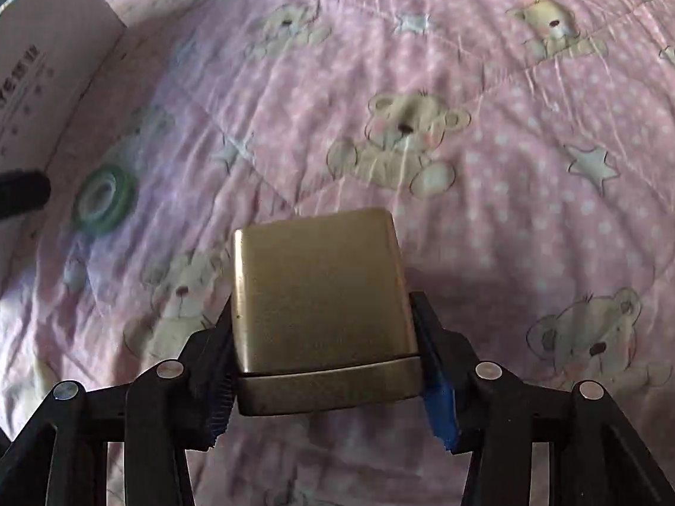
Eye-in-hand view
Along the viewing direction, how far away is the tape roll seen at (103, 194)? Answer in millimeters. 208 millimeters
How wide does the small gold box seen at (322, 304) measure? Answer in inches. 1.8 inches
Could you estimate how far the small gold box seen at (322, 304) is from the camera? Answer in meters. 0.089 meters
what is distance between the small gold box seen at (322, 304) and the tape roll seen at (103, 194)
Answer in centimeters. 18.9 centimeters
